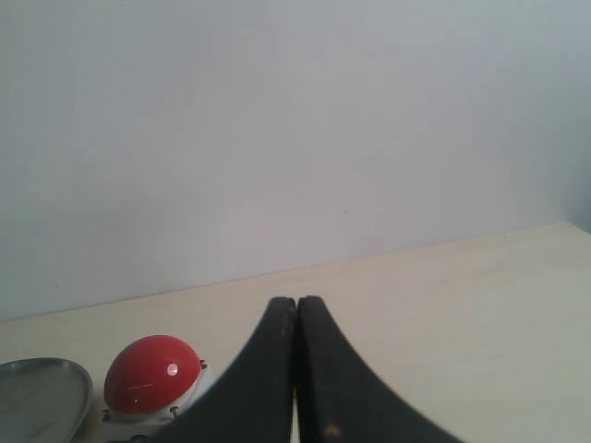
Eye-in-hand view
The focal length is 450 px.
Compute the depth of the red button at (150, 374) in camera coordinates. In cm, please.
Roughly 42.1 centimeters from the viewpoint.

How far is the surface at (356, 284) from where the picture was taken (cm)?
Estimated at 65.8 centimeters.

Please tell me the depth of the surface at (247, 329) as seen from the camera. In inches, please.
It's about 23.1 inches away.

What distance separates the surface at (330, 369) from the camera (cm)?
8.1 centimeters or so.

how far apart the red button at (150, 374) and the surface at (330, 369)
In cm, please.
My estimate is 38.8 centimeters.

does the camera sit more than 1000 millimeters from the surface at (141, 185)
nope

